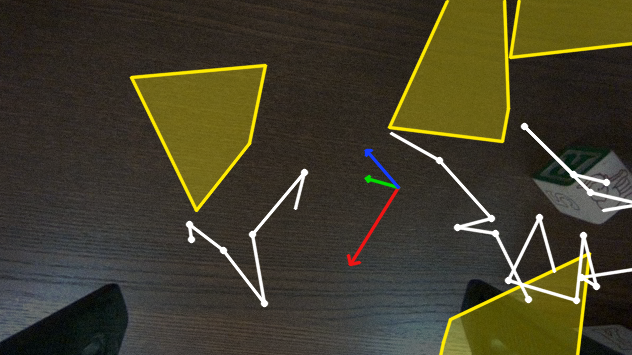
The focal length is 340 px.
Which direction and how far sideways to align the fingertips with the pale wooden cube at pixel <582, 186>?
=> right 15.7cm
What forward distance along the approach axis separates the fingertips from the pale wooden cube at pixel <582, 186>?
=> 9.4cm
